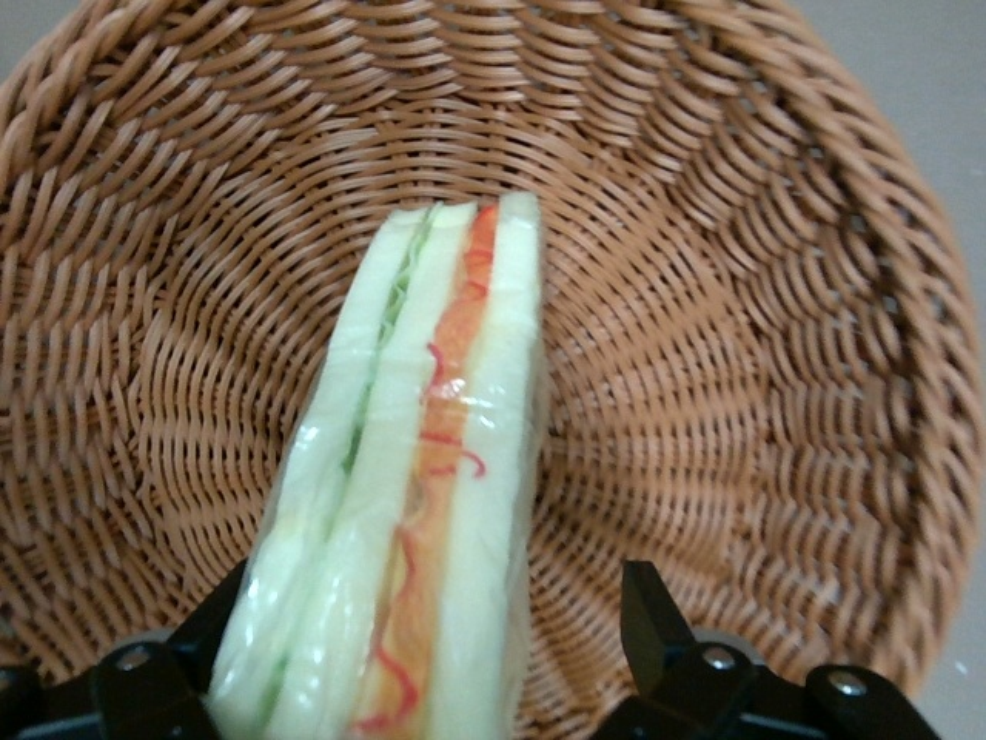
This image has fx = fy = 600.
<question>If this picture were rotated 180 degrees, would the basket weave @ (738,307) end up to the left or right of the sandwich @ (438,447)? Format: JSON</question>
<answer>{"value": "left"}</answer>
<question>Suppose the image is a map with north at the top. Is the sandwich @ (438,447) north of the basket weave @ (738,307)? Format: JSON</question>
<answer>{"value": "no"}</answer>
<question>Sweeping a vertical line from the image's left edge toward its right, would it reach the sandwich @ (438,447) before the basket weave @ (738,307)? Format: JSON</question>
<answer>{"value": "yes"}</answer>
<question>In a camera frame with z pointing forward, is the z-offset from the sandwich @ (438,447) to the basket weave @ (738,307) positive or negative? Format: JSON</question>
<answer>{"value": "positive"}</answer>
